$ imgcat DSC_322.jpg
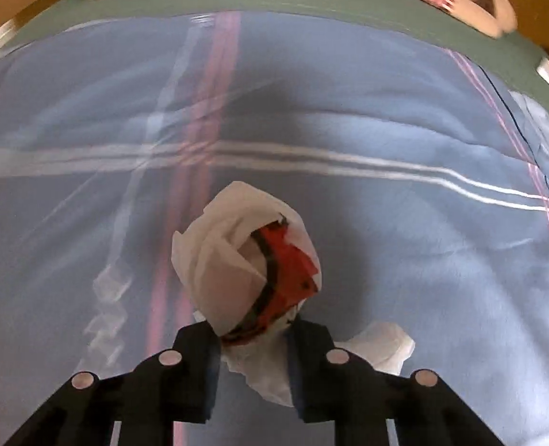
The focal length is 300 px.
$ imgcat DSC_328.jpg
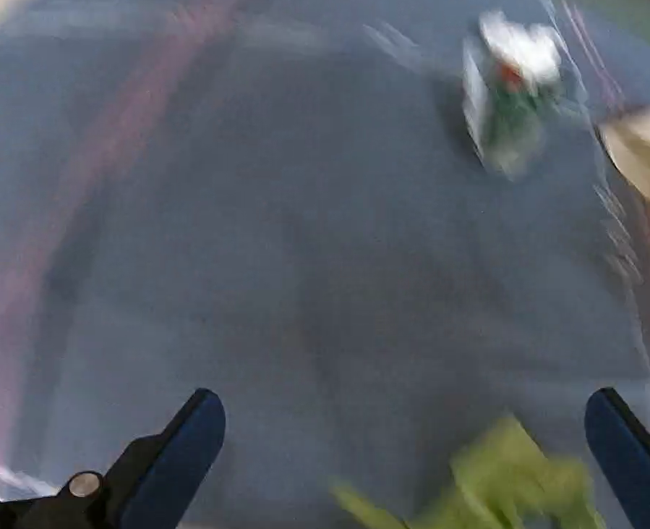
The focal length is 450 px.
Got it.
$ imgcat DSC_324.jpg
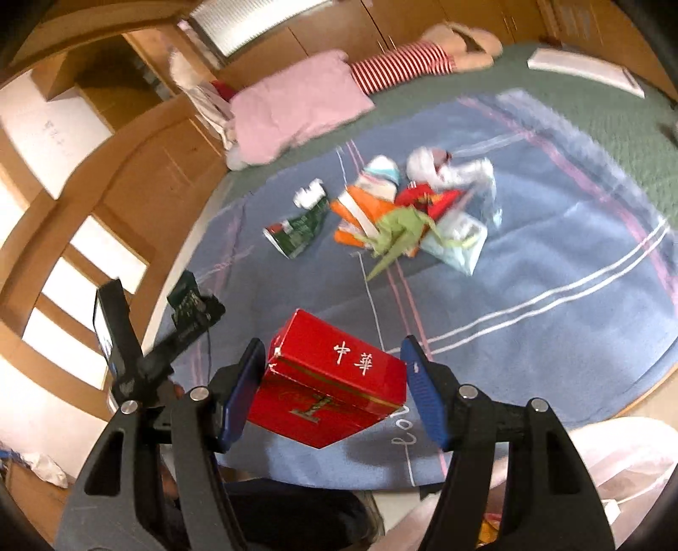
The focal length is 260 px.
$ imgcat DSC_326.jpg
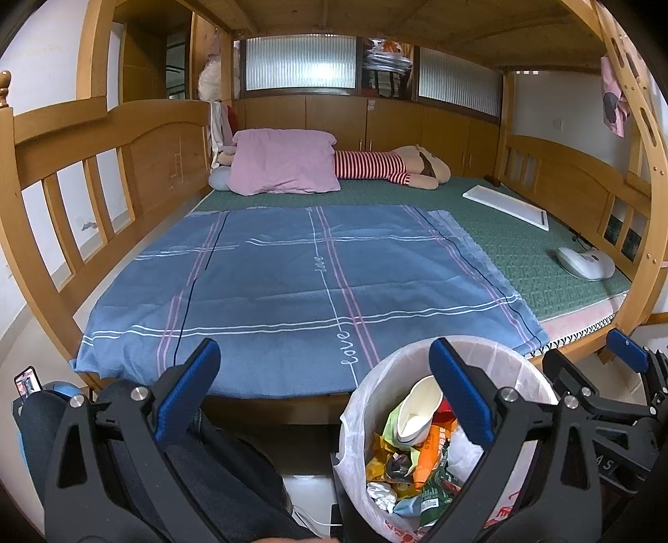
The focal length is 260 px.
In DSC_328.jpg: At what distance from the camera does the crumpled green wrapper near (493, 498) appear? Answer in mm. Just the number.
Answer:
152
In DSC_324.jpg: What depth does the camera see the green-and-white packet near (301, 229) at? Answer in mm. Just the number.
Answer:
417
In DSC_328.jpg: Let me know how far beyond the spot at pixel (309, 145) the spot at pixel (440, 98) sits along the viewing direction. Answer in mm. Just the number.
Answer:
37
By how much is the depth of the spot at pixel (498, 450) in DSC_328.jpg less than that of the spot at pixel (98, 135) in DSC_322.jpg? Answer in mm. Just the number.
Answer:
34
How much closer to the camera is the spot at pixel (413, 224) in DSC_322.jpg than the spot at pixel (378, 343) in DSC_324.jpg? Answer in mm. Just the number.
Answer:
92
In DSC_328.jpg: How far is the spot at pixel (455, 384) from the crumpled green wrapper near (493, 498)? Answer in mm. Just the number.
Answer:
52
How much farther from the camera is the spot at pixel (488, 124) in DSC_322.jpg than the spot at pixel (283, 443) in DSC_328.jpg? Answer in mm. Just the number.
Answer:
96
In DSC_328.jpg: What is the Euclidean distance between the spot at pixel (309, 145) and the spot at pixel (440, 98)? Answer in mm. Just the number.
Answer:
102
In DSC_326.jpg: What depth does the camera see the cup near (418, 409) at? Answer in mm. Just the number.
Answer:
256
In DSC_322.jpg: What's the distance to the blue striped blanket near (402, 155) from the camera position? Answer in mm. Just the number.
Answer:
209
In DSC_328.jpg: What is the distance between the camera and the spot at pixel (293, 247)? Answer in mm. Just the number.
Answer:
202
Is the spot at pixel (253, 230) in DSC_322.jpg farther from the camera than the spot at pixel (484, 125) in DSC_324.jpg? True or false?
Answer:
False.
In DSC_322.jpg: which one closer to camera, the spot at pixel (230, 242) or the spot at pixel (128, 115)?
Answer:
spot at pixel (230, 242)
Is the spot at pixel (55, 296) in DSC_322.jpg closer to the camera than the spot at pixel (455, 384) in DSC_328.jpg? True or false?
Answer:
True.
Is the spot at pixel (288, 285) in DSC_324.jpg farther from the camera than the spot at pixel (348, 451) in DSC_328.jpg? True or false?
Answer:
True.
